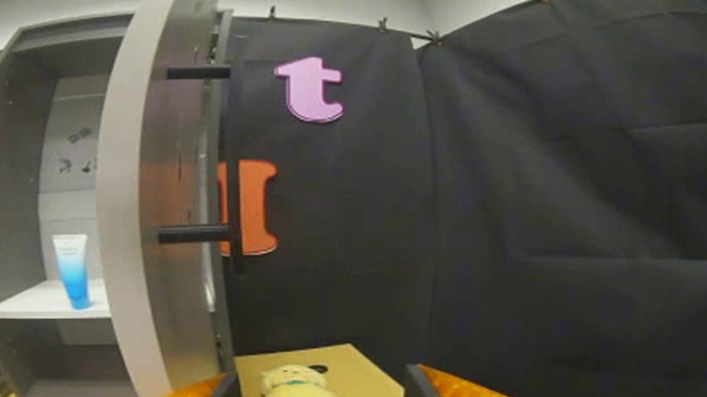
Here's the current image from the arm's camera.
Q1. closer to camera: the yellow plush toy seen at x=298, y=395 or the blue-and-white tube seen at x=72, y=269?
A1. blue-and-white tube

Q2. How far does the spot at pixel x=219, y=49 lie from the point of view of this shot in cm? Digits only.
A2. 55.9

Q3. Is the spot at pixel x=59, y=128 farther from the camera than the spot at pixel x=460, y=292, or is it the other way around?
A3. spot at pixel x=460, y=292

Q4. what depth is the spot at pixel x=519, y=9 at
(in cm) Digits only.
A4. 97.7

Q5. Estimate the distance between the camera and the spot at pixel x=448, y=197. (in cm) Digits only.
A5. 115.6

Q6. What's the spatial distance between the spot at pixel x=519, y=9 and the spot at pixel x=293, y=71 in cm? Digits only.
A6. 80.3

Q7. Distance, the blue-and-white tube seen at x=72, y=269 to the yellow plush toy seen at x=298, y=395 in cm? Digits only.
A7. 50.5

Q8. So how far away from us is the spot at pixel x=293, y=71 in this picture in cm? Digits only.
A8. 107.0

